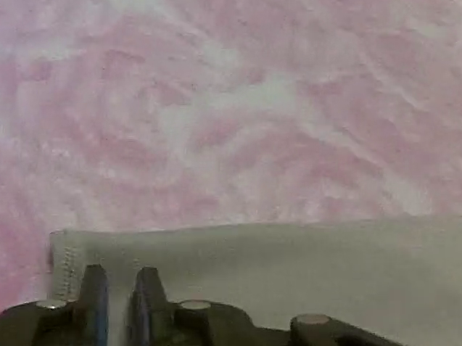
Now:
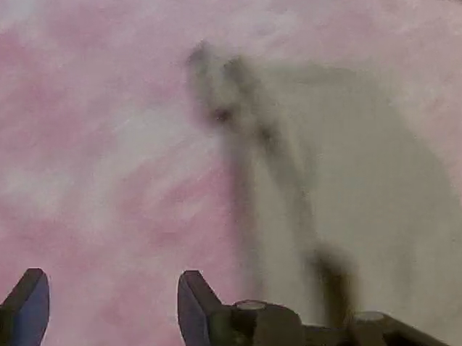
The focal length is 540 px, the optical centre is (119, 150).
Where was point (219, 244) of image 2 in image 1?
out of view
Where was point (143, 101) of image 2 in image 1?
out of view
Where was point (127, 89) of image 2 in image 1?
out of view
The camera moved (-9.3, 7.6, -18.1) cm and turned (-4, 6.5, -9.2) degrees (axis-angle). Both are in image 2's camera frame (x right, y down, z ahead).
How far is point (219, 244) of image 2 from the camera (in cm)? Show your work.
Same point in image 1: out of view, so can't triangulate
Depth ~ 24.8 cm
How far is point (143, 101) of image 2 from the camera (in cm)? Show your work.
Same point in image 1: out of view, so can't triangulate
Depth ~ 29.8 cm
